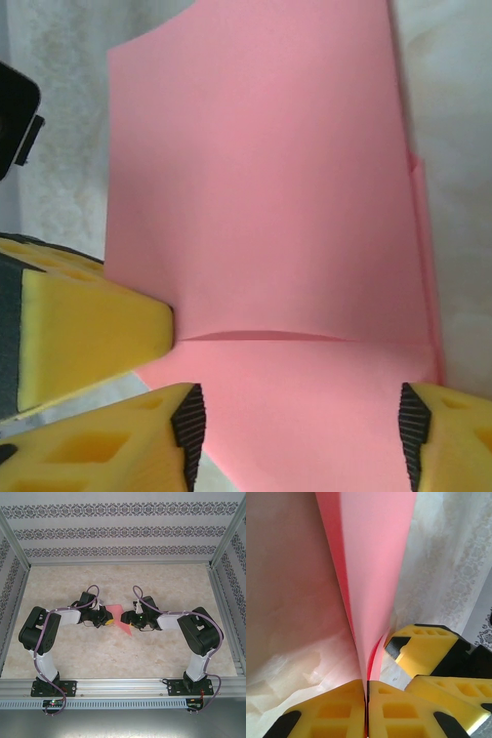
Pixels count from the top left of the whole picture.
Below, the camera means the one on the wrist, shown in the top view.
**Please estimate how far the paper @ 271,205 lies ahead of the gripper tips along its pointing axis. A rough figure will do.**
6 centimetres or so.

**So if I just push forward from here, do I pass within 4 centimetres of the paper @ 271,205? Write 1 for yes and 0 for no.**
1

